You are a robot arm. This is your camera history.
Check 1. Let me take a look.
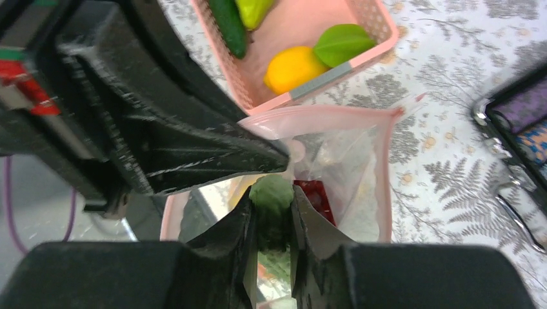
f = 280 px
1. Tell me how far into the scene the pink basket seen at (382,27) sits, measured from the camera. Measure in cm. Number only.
34.0
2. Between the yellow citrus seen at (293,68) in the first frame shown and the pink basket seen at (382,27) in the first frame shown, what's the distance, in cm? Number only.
11.8
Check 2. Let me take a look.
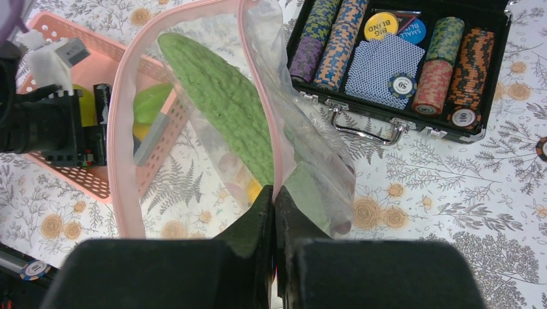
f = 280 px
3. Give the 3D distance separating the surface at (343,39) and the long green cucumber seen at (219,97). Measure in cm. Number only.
30.9
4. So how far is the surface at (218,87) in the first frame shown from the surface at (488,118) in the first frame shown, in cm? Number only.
35.3
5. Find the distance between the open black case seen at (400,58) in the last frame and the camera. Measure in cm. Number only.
41.2
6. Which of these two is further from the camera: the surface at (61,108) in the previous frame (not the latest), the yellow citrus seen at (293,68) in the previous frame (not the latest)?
yellow citrus seen at (293,68) in the previous frame (not the latest)
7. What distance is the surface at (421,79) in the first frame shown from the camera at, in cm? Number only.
39.1
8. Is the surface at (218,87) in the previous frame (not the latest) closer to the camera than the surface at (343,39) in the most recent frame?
Yes.
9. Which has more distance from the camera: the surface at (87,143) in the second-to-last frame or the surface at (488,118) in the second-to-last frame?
surface at (488,118) in the second-to-last frame
